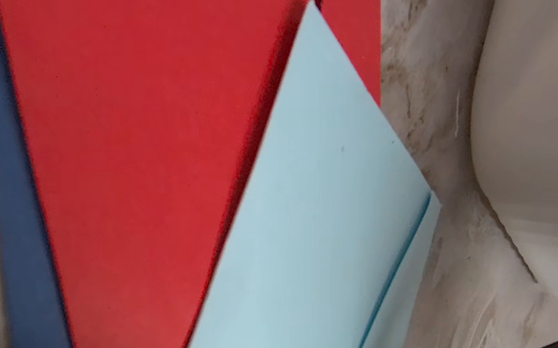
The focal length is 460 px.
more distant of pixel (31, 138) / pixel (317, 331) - Pixel (317, 331).
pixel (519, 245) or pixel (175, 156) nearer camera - Pixel (175, 156).
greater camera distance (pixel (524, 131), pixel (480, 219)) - Pixel (480, 219).
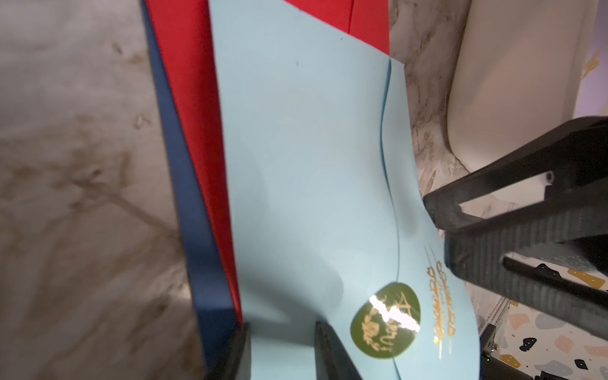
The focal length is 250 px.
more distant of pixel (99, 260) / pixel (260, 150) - Pixel (260, 150).
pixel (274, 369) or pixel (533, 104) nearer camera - Pixel (274, 369).
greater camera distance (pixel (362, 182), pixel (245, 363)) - Pixel (362, 182).
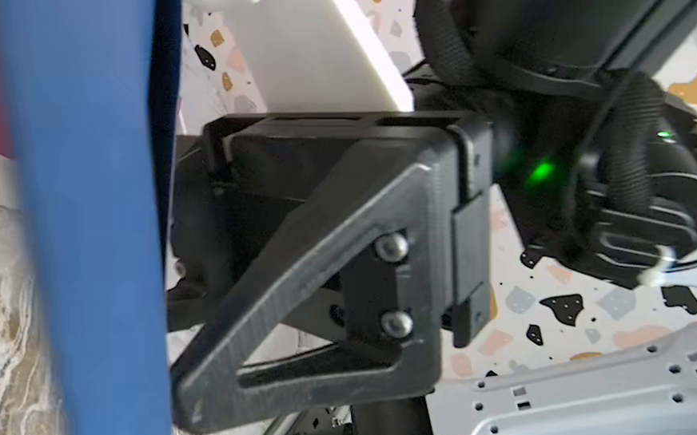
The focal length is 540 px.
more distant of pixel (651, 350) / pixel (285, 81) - Pixel (651, 350).
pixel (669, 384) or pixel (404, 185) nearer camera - Pixel (404, 185).
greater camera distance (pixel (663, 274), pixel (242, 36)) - Pixel (663, 274).
